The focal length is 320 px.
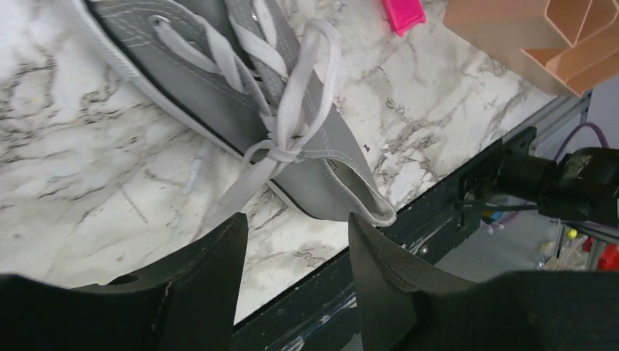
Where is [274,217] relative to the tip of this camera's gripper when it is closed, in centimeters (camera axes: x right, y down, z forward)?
(-2.4, 1.2, 11.0)

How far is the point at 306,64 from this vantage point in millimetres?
169

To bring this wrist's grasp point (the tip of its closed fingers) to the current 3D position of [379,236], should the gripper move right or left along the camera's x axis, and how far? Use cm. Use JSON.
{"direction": "right", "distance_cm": 3.1}

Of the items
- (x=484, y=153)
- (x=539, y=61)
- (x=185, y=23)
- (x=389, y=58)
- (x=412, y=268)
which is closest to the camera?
(x=412, y=268)

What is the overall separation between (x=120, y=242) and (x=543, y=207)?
45.9 centimetres

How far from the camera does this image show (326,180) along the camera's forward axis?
0.22 metres

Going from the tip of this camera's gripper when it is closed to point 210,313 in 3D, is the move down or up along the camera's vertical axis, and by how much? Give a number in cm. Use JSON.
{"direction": "down", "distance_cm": 2.1}

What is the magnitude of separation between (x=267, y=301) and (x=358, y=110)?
0.615 ft

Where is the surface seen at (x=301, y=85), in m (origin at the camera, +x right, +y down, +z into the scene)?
(-0.006, -0.048, 0.163)

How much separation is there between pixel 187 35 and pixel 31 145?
98mm

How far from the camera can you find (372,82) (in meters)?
0.28

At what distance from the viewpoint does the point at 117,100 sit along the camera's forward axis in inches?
6.78

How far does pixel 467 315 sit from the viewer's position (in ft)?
0.14

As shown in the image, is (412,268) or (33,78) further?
(33,78)

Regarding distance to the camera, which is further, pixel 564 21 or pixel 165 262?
pixel 564 21

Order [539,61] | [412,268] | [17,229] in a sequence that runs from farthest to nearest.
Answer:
[539,61], [17,229], [412,268]

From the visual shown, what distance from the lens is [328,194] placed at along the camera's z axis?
0.749 feet

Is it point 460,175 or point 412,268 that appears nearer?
point 412,268

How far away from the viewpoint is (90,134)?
0.556ft

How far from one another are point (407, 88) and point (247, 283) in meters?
0.23

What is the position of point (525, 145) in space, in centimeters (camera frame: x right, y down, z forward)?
(33.3, -5.2, 49.2)

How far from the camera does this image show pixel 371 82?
0.28m

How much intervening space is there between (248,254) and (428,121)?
0.23 m

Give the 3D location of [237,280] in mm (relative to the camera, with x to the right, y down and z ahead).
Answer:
(-30, 40, 126)

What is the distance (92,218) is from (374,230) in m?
0.16

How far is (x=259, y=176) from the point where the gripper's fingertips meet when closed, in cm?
4.1

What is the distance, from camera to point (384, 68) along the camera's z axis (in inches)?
11.04
